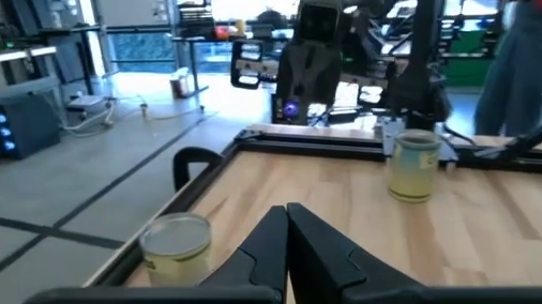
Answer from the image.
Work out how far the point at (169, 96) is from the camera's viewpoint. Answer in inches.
171.3

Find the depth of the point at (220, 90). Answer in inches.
176.9

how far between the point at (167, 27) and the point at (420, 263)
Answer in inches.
176.4

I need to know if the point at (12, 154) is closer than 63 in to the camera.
No.

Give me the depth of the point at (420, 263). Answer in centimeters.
42.6

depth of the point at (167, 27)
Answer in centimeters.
429.9

